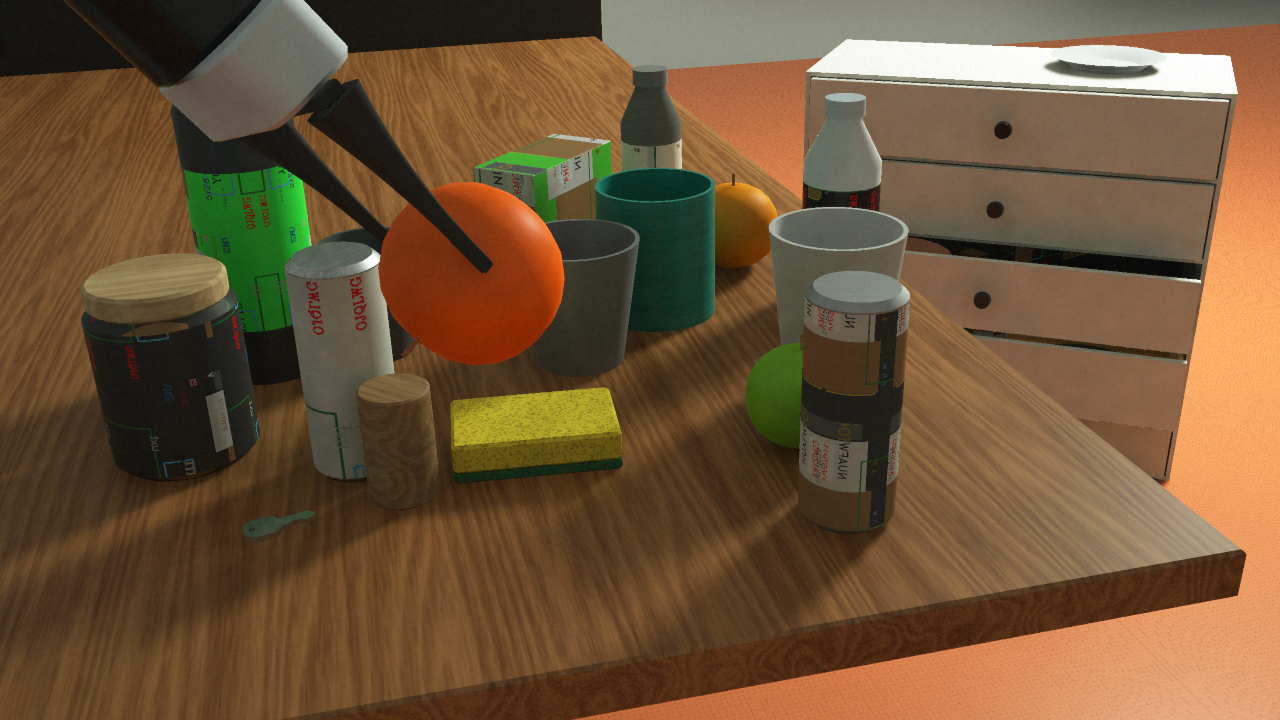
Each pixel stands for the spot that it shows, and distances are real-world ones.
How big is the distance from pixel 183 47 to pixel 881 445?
1.252 feet

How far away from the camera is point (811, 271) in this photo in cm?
76.0

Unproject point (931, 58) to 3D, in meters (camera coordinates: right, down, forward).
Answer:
(0.492, -0.508, 2.083)

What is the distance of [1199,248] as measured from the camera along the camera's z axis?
188.5 centimetres

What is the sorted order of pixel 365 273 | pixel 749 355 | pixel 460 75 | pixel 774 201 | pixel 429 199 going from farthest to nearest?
1. pixel 460 75
2. pixel 774 201
3. pixel 749 355
4. pixel 365 273
5. pixel 429 199

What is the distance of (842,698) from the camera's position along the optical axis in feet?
5.205

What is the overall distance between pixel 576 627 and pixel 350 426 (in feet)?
0.650

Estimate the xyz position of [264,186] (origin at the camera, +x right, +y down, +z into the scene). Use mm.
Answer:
(-244, -113, 802)

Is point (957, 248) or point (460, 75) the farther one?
point (957, 248)

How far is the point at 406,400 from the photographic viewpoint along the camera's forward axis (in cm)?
67.3

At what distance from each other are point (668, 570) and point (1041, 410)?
11.67 inches

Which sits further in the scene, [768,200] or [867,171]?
[768,200]

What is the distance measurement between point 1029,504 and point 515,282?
0.335 metres

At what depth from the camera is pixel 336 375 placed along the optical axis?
2.277 ft

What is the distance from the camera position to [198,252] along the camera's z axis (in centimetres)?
82.9

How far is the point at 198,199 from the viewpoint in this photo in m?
0.804

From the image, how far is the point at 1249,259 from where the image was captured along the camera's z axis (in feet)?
9.851
